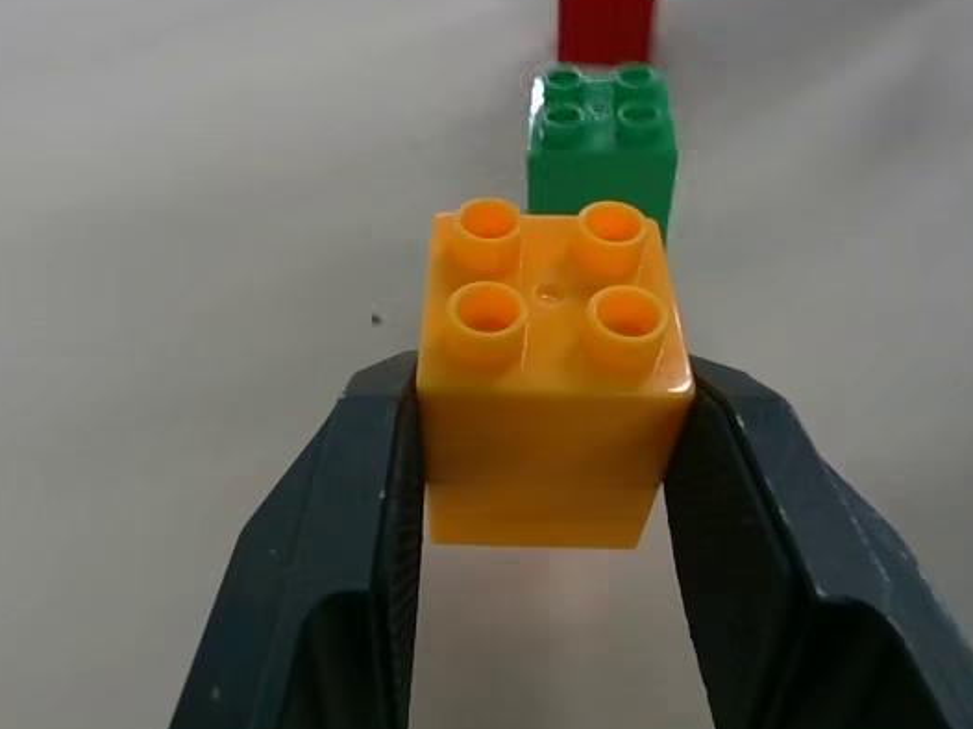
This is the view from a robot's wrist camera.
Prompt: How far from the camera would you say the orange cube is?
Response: The estimated depth of the orange cube from the camera is 0.086 m.

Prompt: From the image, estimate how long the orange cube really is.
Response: In real life, the orange cube is about 0.046 m long.

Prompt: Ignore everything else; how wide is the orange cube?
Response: The orange cube measures 0.032 m across.

